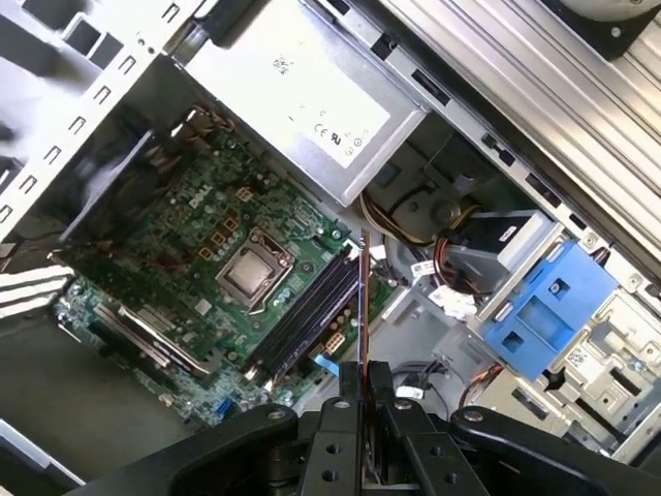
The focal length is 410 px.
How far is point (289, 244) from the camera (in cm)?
39.6
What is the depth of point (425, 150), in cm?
39.8
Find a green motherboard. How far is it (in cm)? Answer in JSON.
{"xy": [223, 255], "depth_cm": 39.2}
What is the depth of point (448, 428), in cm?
10.8
